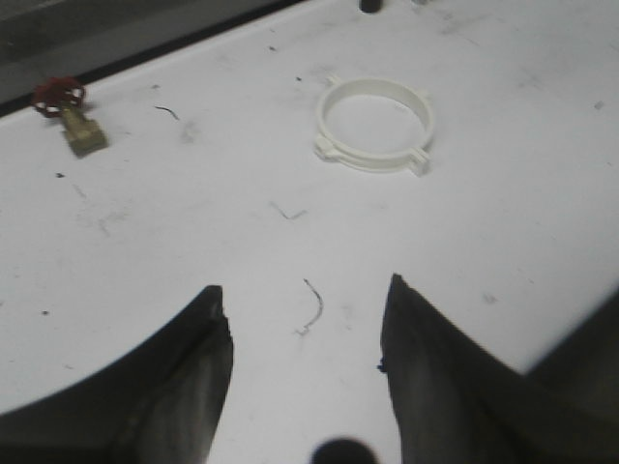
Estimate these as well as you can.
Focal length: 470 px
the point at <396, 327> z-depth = 113 millimeters
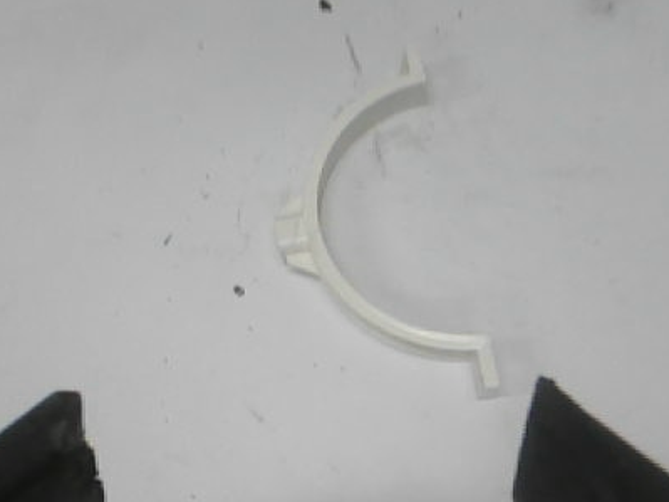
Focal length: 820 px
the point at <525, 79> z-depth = 364 millimeters
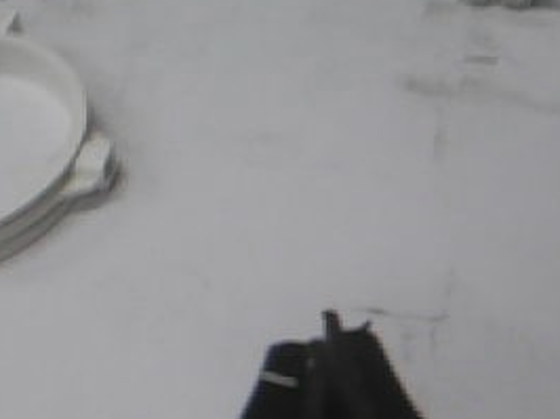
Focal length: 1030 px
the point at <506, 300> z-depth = 383 millimeters
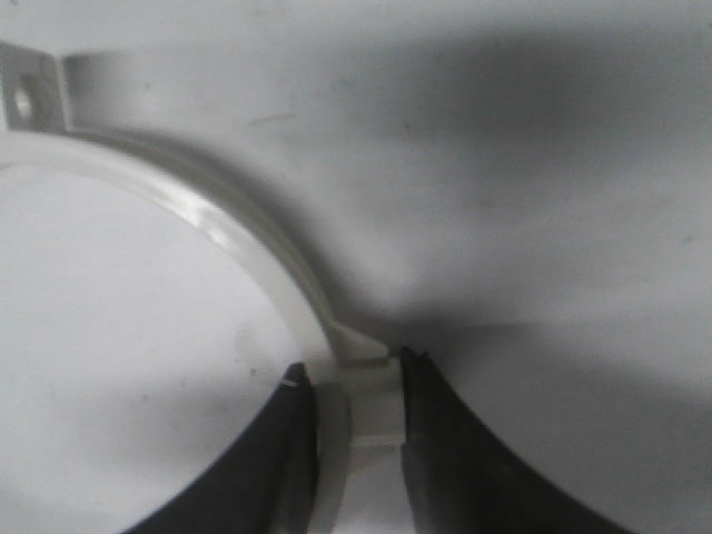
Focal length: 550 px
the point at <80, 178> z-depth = 128 millimeters
